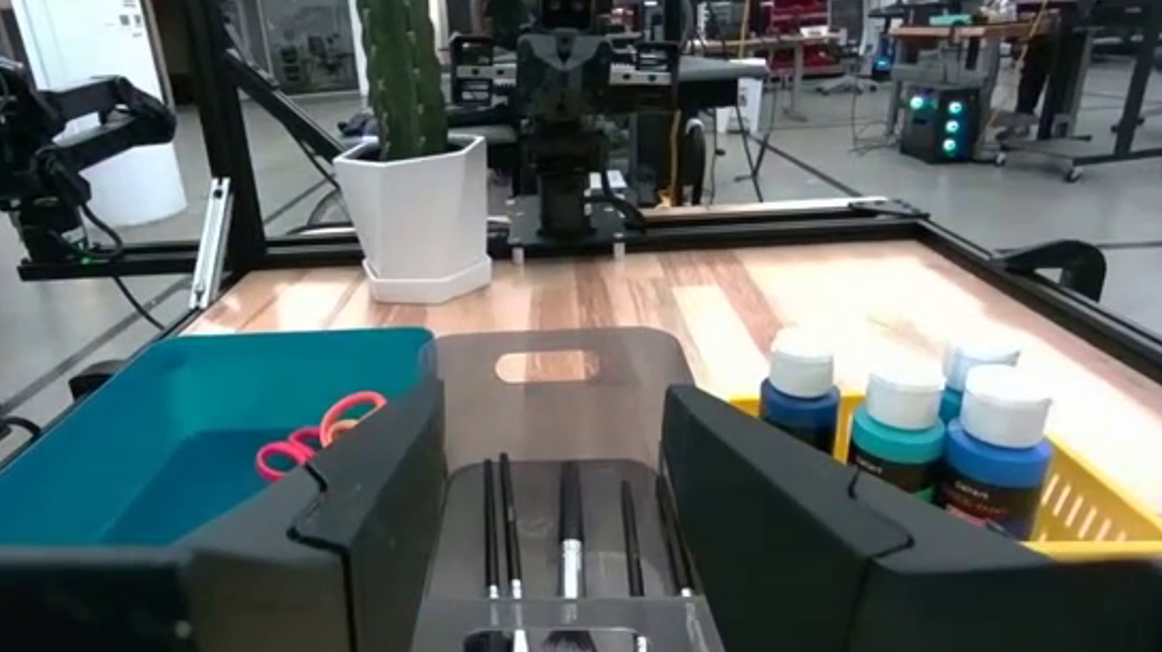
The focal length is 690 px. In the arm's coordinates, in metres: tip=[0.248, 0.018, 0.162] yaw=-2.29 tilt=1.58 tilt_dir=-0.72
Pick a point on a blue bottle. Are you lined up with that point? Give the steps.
Blue bottle: at (998, 450)
Spot straight below the gripper: below the image
Offset right in the image ≈ 0.175 m
Offset up in the image ≈ 0.128 m
Image right, in the arm's axes = (cos(yaw), sin(yaw)) = (cos(-2.29), sin(-2.29)) = (-0.659, -0.752)
Image up, in the arm's axes = (-sin(yaw), cos(yaw)) = (0.752, -0.659)
Move = offset right × image right + offset up × image up = 0.175 × (-0.659, -0.752) + 0.128 × (0.752, -0.659) = (-0.019, -0.216) m
Target = tip + move = (0.248, 0.018) + (-0.019, -0.216) = (0.229, -0.198) m
Length of the move = √((-0.019)² + (-0.216)²) = 0.217 m
Lined up (within 0.02 m)? 0.217 ≥ 0.02, so no
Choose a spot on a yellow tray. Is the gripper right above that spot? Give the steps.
Yellow tray: at (1094, 525)
Spot straight below the gripper: below the image
Offset right in the image ≈ 0.226 m
Offset up in the image ≈ 0.135 m
Image right, in the arm's axes = (cos(yaw), sin(yaw)) = (cos(-2.29), sin(-2.29)) = (-0.659, -0.752)
Image up, in the arm's axes = (-sin(yaw), cos(yaw)) = (0.752, -0.659)
Move = offset right × image right + offset up × image up = 0.226 × (-0.659, -0.752) + 0.135 × (0.752, -0.659) = (-0.047, -0.259) m
Target = tip + move = (0.248, 0.018) + (-0.047, -0.259) = (0.201, -0.241) m
Length of the move = √((-0.047)² + (-0.259)²) = 0.263 m
Lined up (within 0.02 m)? 0.263 ≥ 0.02, so no
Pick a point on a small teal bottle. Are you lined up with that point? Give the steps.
Small teal bottle: at (896, 427)
Spot straight below the gripper: below the image
Offset right in the image ≈ 0.146 m
Offset up in the image ≈ 0.145 m
Image right, in the arm's axes = (cos(yaw), sin(yaw)) = (cos(-2.29), sin(-2.29)) = (-0.659, -0.752)
Image up, in the arm's axes = (-sin(yaw), cos(yaw)) = (0.752, -0.659)
Move = offset right × image right + offset up × image up = 0.146 × (-0.659, -0.752) + 0.145 × (0.752, -0.659) = (0.013, -0.205) m
Target = tip + move = (0.248, 0.018) + (0.013, -0.205) = (0.261, -0.187) m
Length of the move = √(0.013² + (-0.205)²) = 0.205 m
Lined up (within 0.02 m)? 0.205 ≥ 0.02, so no
